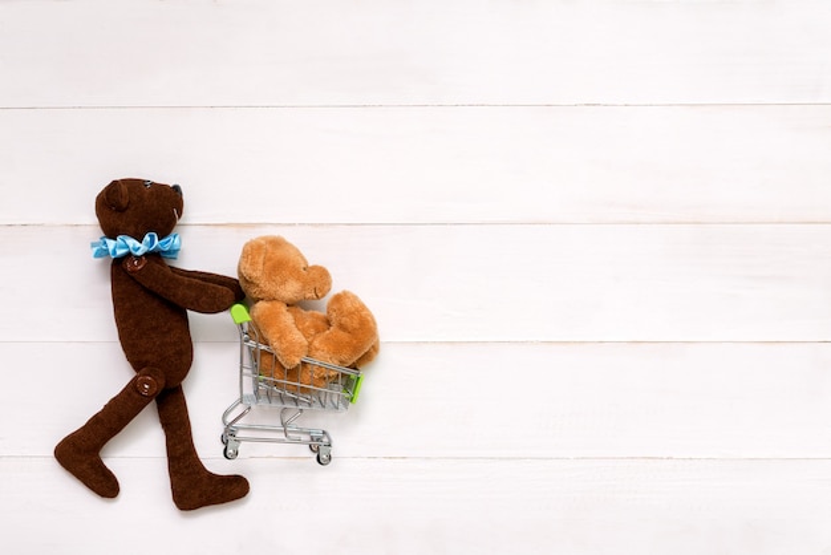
**Question:** What is the real-world size of the blue ribbon bow seen at 137,247 at its longest, in cm? Digits only.
**Answer:** 6.7

**Question:** What is the real-world size of the dark brown teddy bear seen at 150,341 at its longest, in cm? Digits only.
**Answer:** 25.0

**Question:** Could you tell me how far apart the blue ribbon bow seen at 137,247 and the shopping cart basket seen at 283,395 really are, in cm? Digits only.
**Answer:** 15.9

**Question:** Please check if the shopping cart basket seen at 283,395's width goes beyond 10cm. Yes or no?
**Answer:** No.

**Question:** Please estimate how far the dark brown teddy bear seen at 150,341 lies from the light brown teddy bear seen at 299,324. Measure in cm. Digits only.
**Answer:** 11.6

**Question:** What width must the gripper clear to close on the light brown teddy bear seen at 299,324, in cm? Digits only.
**Answer:** 8.7

**Question:** At what distance from the camera does the shopping cart basket seen at 283,395 appear, in cm? Digits only.
**Answer:** 85.5

**Question:** To grasp the dark brown teddy bear seen at 150,341, what opening width is needed, in cm? Digits only.
**Answer:** 9.7

